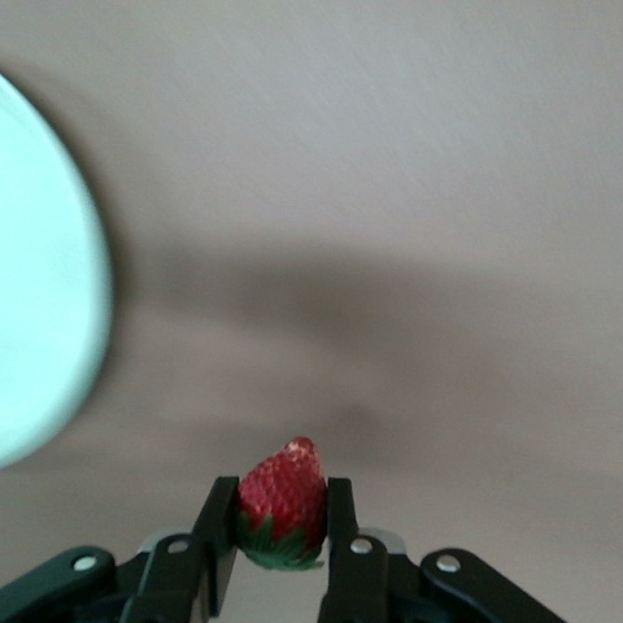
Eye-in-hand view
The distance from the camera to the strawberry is fourteen centimetres.
